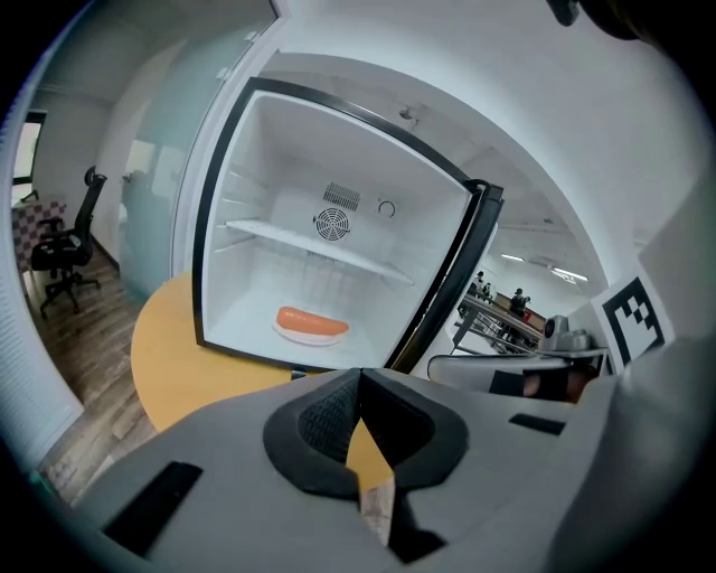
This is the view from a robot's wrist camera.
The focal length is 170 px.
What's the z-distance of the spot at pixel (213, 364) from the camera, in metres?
About 0.255 metres
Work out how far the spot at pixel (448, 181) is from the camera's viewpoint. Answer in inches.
About 9.5 inches
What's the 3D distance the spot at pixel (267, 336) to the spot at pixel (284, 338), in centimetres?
About 3.6 centimetres
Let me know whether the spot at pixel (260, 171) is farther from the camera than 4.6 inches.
Yes
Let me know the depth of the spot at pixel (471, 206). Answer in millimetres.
About 251 millimetres
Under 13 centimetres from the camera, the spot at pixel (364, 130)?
No
